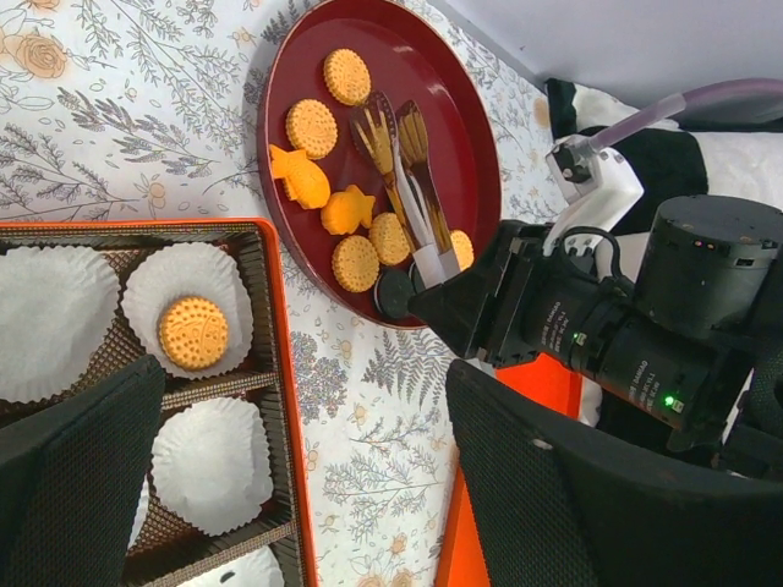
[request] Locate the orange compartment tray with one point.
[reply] (x=277, y=318)
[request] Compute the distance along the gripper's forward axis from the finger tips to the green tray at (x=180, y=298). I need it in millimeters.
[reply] not in the image
